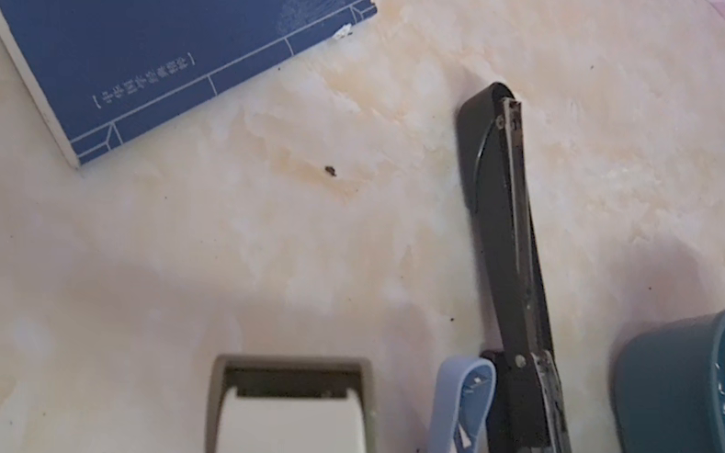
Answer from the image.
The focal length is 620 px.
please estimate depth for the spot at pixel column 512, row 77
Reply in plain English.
The spot at pixel column 512, row 77 lies at roughly 41.9 cm from the camera.
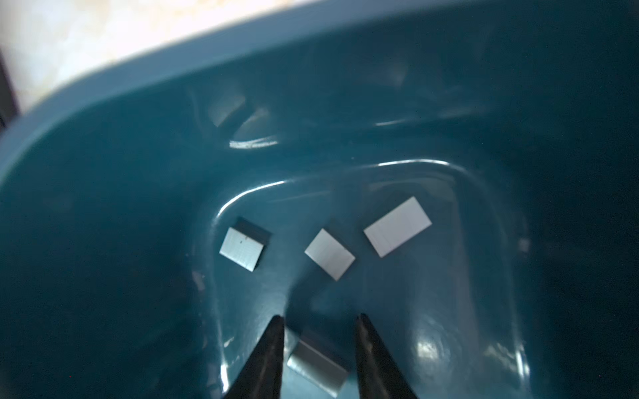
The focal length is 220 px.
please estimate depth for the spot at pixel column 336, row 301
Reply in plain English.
The spot at pixel column 336, row 301 lies at roughly 9.7 cm from the camera.
